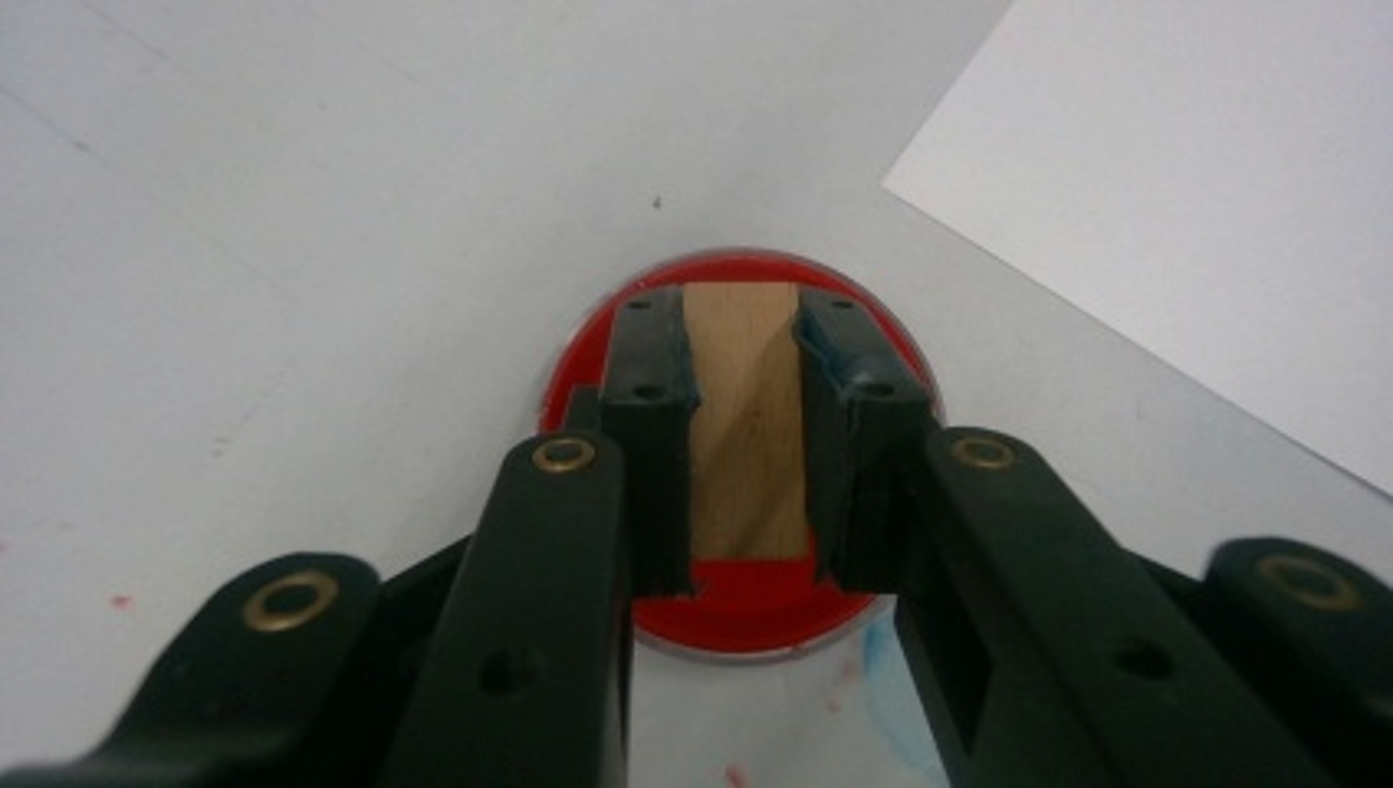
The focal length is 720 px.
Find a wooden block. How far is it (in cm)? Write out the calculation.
Pixel: (747, 425)
Opposite edges: (741, 282), (750, 558)
Span in pixels = sqrt((750 - 741)**2 + (558 - 282)**2) = 276 px
True span ~ 3.9 cm
Distance = focal length * true span / span in pixels = 720 * 3.9 / 276 = 10.2 cm
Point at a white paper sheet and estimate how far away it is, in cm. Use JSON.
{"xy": [1148, 152], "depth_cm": 15.5}
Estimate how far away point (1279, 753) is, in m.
0.045
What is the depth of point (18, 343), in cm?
16.9
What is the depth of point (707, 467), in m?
0.100
